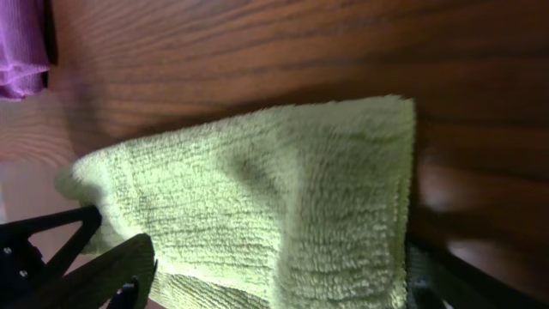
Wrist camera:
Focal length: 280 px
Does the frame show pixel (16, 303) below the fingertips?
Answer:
Yes.
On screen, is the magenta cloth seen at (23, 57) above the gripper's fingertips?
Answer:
Yes.
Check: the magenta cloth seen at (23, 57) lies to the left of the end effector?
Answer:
yes
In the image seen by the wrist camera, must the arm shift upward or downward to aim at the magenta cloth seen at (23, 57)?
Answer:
Up in the wrist-cam view.
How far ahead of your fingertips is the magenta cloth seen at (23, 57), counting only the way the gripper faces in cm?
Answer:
Approx. 21.3 cm.
